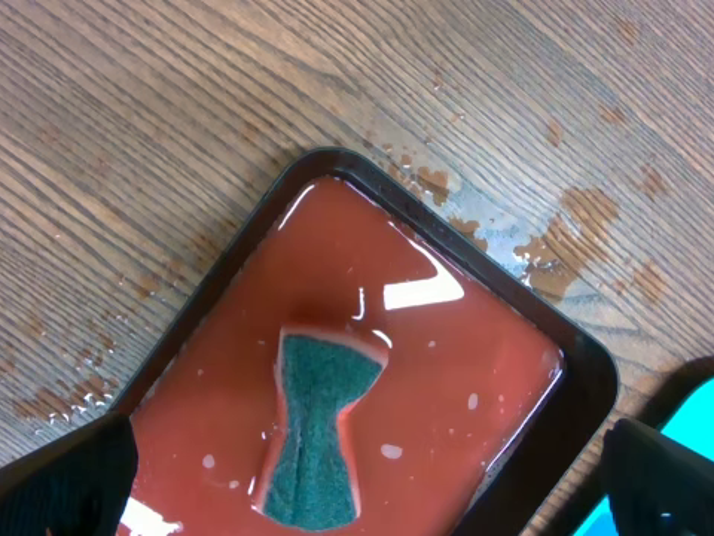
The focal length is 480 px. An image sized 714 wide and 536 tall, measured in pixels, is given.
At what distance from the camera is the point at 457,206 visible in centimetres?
25.3

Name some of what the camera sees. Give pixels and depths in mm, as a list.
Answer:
- green hourglass sponge [322,434]: 226 mm

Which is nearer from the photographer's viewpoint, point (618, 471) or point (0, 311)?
point (618, 471)

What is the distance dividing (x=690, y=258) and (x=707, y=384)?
7.1cm

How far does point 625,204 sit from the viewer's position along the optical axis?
26.2cm

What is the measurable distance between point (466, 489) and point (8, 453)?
0.23 meters

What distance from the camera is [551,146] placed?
0.26 metres

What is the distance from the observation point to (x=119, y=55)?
0.23m

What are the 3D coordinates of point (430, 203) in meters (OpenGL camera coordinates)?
(0.039, 0.034, -0.252)

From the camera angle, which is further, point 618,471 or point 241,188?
point 241,188

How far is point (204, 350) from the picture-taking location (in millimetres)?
243

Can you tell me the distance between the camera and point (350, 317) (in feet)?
0.82

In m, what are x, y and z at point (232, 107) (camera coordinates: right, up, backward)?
(-0.061, 0.079, -0.240)

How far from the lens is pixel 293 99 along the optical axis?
24.2cm

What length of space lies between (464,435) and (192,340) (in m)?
0.15

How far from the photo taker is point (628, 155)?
10.24 inches

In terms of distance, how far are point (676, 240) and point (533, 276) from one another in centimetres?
8.7
